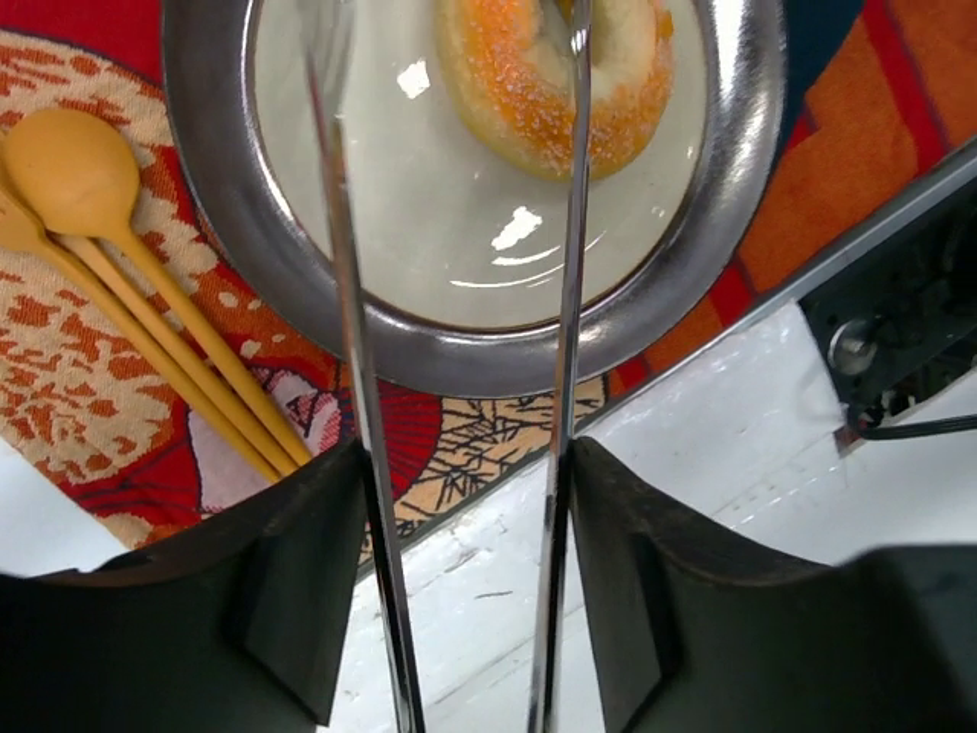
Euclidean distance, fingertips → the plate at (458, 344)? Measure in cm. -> 9.2 cm
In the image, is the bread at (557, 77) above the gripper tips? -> yes
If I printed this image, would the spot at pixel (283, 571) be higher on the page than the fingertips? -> no
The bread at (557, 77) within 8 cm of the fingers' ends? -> no
